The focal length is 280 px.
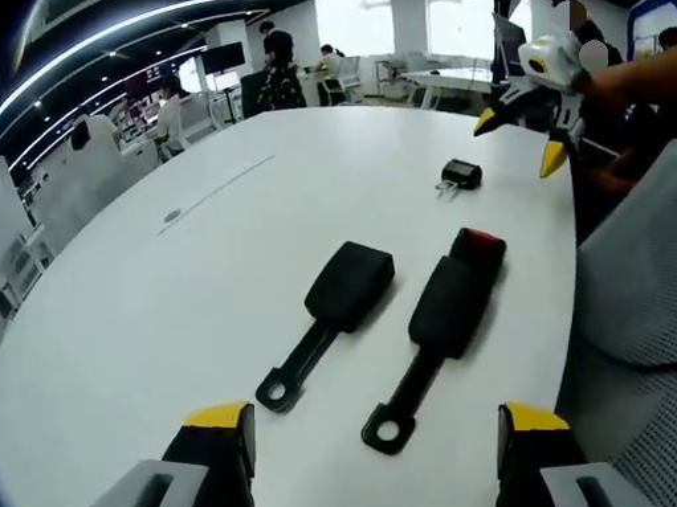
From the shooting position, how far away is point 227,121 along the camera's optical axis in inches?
119.81

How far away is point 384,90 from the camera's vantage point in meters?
3.946

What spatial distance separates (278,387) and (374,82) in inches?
191.25

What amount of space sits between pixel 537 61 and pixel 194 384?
1.652ft

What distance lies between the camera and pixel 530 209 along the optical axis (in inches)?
11.87

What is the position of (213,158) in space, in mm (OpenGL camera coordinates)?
(-344, 259, -680)

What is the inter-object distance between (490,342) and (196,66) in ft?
17.112

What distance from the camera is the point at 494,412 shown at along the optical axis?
0.145 m

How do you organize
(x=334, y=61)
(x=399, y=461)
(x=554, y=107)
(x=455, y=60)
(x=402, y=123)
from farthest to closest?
(x=334, y=61) > (x=455, y=60) > (x=402, y=123) > (x=554, y=107) > (x=399, y=461)

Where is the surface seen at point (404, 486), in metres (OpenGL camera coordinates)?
(0.035, -0.142, -0.124)

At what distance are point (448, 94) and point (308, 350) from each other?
9.325 ft

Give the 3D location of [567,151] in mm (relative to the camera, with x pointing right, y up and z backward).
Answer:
(283, 138, -249)

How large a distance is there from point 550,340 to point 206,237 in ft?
1.392

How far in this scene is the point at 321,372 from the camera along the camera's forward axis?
0.648ft

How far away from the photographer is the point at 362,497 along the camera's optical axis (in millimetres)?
123

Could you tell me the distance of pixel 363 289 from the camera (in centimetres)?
21.7

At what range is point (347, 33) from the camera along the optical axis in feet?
12.835

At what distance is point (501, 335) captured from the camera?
0.188 metres

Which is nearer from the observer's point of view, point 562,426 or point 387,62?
point 562,426

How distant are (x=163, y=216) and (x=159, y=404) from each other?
394 millimetres

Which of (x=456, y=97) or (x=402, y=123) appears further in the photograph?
(x=456, y=97)

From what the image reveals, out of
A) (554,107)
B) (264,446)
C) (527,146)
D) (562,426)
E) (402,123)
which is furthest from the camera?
(402,123)

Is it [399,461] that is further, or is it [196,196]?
[196,196]
